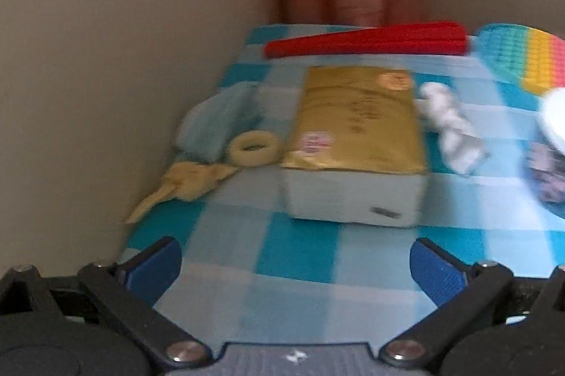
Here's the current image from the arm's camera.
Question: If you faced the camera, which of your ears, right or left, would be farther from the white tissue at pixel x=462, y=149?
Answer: right

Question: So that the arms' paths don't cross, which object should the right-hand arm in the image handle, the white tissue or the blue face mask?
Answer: the white tissue

